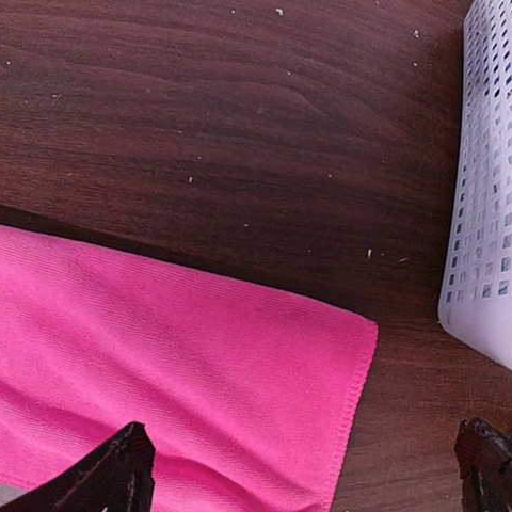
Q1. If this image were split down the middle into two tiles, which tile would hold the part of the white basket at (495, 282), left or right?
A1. right

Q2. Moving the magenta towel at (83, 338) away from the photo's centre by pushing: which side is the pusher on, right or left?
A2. right

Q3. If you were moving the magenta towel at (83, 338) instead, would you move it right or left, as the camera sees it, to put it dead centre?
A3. right

